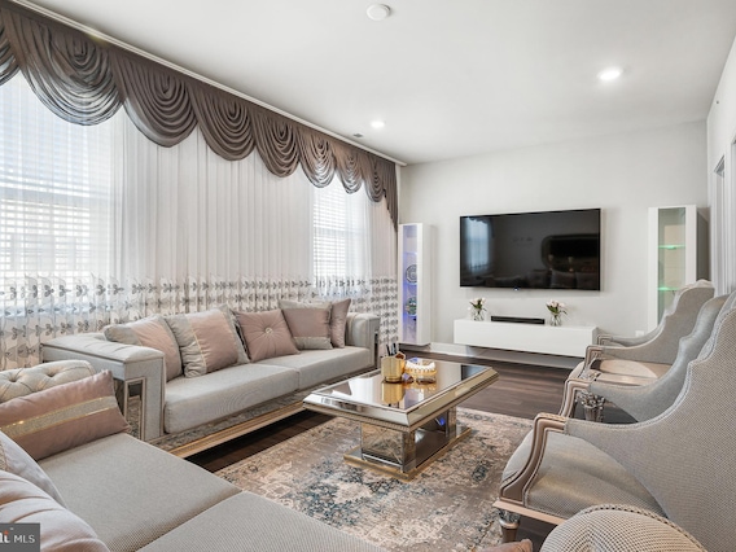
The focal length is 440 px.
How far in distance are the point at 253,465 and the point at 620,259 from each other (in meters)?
4.39

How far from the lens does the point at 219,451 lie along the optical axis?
2.78m

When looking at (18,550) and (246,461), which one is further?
(246,461)

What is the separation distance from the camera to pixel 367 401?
243cm

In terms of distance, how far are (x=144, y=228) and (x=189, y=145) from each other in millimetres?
792

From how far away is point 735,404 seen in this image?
3.95 feet

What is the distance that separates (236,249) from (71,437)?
231 centimetres

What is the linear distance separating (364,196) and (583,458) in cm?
435

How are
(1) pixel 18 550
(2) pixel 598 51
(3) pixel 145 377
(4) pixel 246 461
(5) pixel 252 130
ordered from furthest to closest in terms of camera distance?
(5) pixel 252 130 > (2) pixel 598 51 > (4) pixel 246 461 > (3) pixel 145 377 > (1) pixel 18 550

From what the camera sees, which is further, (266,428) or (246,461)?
(266,428)

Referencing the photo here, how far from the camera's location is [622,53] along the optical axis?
3117 mm

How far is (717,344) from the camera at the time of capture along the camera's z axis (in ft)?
4.06

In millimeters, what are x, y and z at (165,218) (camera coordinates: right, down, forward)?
(-1515, -430, 3293)

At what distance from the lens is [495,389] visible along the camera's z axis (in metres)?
4.26

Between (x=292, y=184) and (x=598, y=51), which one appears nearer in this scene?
(x=598, y=51)

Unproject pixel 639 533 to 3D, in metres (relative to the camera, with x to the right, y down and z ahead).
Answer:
(0.28, 0.27, 0.46)

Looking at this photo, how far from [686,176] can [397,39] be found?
140 inches

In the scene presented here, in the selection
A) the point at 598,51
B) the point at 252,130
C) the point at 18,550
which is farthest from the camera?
the point at 252,130

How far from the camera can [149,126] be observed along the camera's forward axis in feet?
10.3

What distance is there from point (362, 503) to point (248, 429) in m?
1.01

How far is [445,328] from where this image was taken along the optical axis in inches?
241

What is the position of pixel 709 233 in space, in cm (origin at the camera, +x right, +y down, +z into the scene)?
(334, -41, 435)

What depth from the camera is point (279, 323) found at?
12.1 ft
